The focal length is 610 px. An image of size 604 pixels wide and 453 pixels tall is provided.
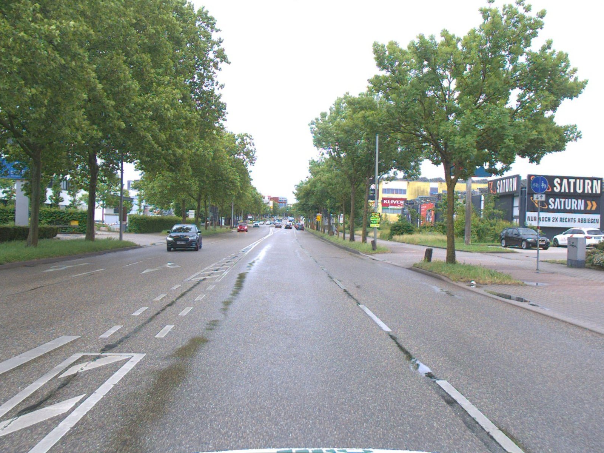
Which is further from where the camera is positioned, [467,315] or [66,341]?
[467,315]

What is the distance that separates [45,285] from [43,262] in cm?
929

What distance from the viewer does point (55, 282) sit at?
15.5 m

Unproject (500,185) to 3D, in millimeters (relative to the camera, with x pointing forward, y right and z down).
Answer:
(62239, 20145, -3929)

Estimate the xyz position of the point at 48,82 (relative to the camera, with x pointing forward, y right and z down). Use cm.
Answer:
(1825, -764, -415)

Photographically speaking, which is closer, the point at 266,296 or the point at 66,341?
the point at 66,341

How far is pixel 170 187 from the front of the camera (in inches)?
2312

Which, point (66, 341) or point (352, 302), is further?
point (352, 302)

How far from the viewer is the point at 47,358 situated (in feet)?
22.2

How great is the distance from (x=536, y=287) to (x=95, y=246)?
2179cm

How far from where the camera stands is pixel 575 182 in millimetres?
57906

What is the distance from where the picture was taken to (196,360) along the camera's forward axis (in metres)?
6.82

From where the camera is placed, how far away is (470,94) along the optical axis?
63.0 ft

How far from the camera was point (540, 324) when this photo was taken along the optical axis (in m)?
9.99

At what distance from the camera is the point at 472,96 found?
19412 millimetres

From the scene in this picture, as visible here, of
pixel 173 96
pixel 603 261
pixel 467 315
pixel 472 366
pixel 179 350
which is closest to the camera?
pixel 472 366

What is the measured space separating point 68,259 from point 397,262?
14141 millimetres

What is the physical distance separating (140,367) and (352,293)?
8124 millimetres

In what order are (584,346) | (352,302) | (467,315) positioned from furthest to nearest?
1. (352,302)
2. (467,315)
3. (584,346)

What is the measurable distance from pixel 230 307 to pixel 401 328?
134 inches

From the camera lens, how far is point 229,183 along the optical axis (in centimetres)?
6415

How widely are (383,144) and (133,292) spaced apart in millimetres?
29882

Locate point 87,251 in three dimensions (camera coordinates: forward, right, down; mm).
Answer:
(28661, -10125, 1124)
